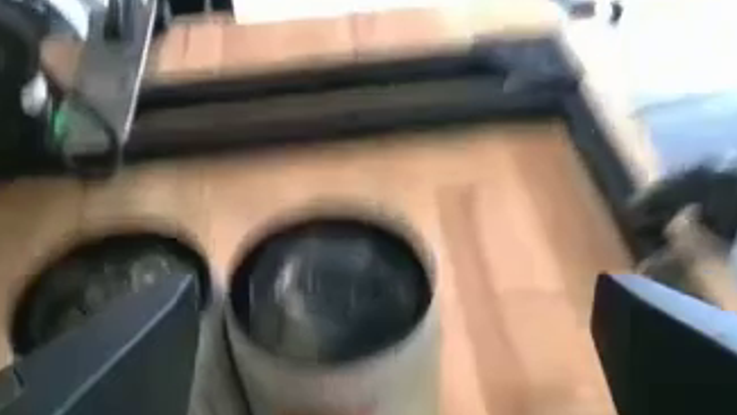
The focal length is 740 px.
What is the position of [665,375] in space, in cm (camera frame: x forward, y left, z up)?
(9.0, -3.5, -2.0)

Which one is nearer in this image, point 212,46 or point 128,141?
point 128,141

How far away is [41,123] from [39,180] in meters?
0.038

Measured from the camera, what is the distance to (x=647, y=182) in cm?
41.8

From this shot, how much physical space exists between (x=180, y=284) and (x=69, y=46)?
0.507 metres

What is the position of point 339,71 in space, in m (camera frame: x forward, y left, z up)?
(0.516, 0.021, 0.096)

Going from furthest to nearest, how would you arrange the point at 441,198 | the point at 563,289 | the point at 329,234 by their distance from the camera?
the point at 441,198 > the point at 563,289 > the point at 329,234

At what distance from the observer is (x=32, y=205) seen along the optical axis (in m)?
0.456

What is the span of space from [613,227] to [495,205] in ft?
0.218

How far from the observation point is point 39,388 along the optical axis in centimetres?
6.9

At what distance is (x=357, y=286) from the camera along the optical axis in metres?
0.190

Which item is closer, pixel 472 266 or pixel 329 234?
pixel 329 234

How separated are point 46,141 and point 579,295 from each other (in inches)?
13.29

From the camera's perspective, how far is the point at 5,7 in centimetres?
41.1

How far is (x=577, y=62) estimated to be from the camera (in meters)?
0.510

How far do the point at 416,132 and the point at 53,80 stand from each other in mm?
242

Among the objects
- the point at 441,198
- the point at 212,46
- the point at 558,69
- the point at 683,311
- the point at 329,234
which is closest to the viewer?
the point at 683,311

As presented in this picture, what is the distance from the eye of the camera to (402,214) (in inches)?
17.16

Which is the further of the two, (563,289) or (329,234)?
(563,289)

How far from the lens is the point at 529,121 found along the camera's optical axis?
0.494 metres

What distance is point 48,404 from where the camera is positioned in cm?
6.6

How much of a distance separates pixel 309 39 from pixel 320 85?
67 millimetres

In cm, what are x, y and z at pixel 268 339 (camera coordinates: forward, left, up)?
(17.8, 2.4, -3.1)
